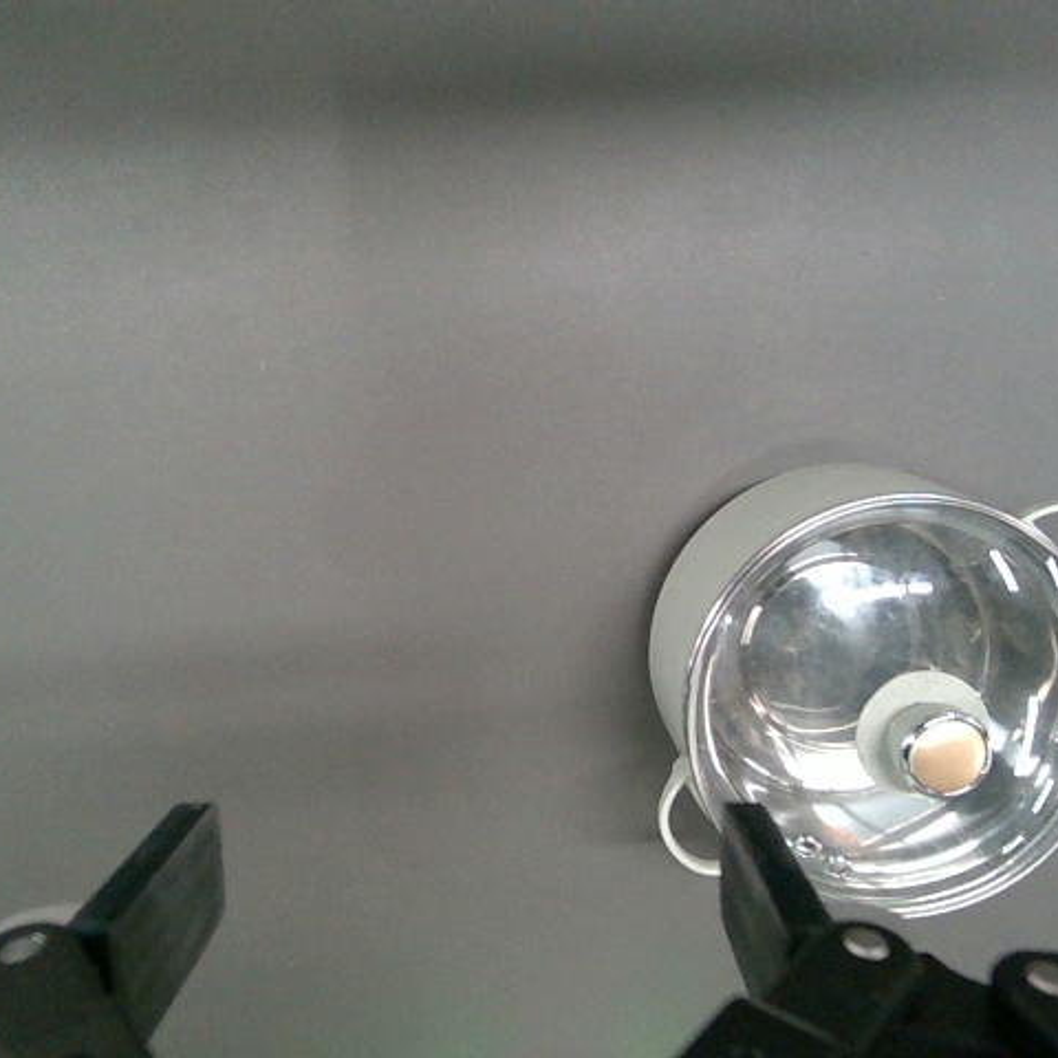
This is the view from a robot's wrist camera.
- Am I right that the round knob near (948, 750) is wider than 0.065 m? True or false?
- False.
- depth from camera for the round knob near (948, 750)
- 16.5 in.
